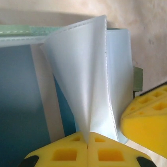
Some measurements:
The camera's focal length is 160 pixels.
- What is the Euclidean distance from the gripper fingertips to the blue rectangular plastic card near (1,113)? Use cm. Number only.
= 5.1
